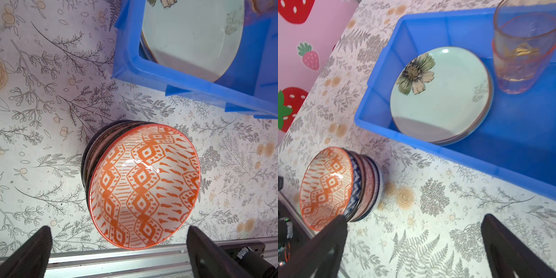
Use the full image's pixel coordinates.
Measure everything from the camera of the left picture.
Operator: Please estimate the fingertips' distance from the orange top bowl at (145, 185). (Unit: inches) Roughly is fine. Just the number.
Robot: 4
